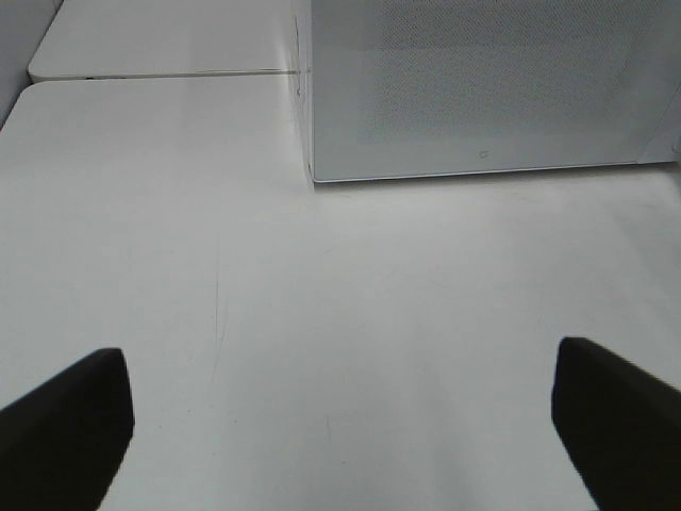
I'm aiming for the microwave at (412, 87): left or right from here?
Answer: Right.
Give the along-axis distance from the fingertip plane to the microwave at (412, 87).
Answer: About 0.365 m.
